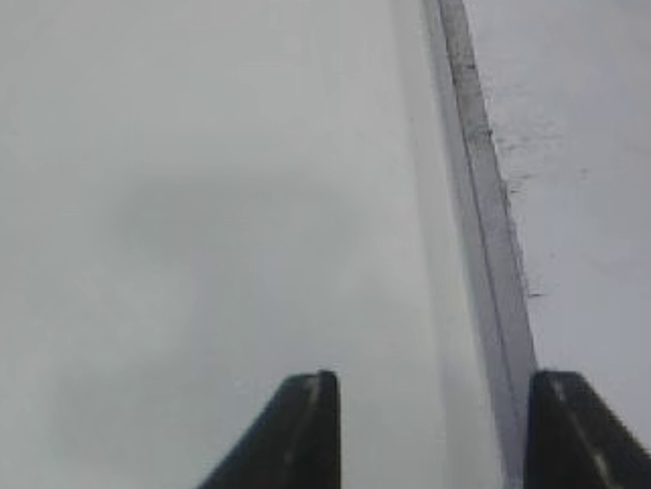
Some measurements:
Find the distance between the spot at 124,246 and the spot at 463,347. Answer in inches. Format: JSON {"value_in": 5.5}
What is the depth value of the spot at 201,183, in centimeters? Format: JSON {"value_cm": 41.3}
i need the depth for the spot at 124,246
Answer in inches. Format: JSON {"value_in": 15.8}
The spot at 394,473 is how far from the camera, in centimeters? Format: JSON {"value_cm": 33.3}
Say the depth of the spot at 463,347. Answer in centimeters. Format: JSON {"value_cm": 35.2}
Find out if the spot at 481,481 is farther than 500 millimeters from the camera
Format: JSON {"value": false}
